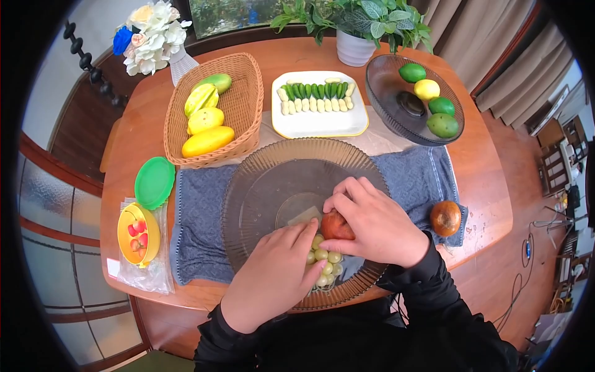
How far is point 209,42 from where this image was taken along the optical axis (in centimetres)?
51.2

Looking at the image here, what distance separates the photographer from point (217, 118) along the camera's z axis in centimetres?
34.6

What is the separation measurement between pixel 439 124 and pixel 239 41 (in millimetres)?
732

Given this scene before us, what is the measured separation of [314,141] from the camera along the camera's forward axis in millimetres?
309

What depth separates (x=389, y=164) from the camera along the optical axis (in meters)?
0.382

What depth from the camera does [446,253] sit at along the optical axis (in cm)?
33.4

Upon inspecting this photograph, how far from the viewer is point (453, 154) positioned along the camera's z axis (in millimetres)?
404

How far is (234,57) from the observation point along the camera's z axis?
380 millimetres

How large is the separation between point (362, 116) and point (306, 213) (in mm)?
232

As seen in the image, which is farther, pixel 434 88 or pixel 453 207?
pixel 434 88

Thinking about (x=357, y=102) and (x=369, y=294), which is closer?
(x=369, y=294)

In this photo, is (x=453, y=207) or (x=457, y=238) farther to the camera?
(x=457, y=238)

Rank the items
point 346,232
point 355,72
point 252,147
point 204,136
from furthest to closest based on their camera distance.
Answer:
point 355,72
point 252,147
point 204,136
point 346,232

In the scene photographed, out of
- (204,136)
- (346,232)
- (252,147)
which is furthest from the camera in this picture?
(252,147)

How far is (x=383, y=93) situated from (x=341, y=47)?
0.632ft

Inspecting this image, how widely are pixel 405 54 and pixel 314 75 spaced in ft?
1.444

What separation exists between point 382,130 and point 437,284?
0.341 meters

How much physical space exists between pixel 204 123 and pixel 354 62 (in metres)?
0.430

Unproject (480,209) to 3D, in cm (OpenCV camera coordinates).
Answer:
(47.4, 7.0, 36.8)

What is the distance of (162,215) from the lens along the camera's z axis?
1.053 feet

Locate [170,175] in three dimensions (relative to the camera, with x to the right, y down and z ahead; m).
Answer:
(-0.311, -0.018, 0.342)

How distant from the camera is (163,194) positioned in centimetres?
32.7

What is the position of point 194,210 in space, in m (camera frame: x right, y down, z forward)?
(-0.234, 0.054, 0.335)
